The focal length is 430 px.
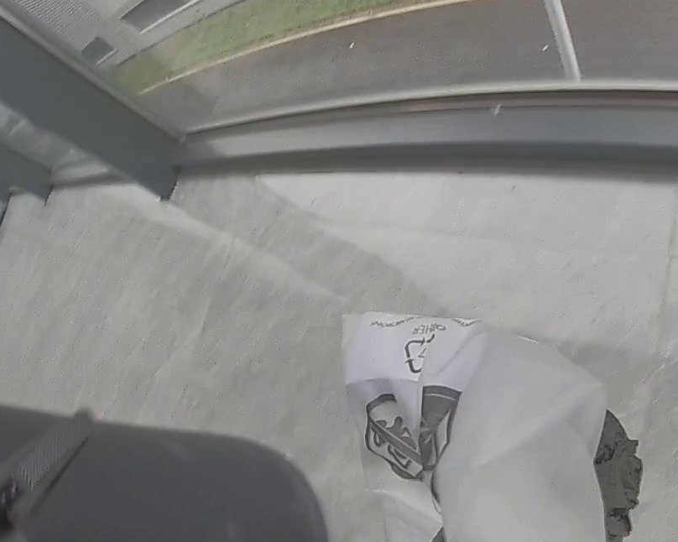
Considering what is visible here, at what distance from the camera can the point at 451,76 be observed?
55.3 centimetres

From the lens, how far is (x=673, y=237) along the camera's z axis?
1.239 ft

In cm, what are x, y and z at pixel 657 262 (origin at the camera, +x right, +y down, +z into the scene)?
(33.8, -1.2, 38.3)

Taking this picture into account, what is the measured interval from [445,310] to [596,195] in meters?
0.240

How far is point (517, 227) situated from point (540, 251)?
4.7 centimetres

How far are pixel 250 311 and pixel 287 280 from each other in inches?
3.66

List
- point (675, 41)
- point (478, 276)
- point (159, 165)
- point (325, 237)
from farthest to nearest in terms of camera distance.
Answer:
point (159, 165) → point (325, 237) → point (478, 276) → point (675, 41)

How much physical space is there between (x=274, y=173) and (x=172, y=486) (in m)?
0.587

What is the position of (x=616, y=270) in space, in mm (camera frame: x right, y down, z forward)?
(302, -2, 412)

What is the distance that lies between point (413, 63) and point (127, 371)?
88.8 cm

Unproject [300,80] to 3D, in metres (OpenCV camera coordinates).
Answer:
(-0.073, -0.303, 0.693)

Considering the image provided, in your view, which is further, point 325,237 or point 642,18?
point 325,237

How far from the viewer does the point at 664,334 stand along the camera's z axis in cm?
35.8

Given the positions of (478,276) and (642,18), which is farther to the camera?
(478,276)

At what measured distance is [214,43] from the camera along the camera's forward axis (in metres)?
0.663

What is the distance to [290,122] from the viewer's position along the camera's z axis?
2.687 feet

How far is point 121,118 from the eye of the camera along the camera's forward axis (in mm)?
951

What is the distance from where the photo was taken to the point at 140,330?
3.298 feet

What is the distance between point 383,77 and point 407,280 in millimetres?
297

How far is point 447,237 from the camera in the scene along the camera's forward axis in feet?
1.865

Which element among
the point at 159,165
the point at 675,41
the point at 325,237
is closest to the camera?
the point at 675,41

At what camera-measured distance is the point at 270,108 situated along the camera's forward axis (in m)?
0.807
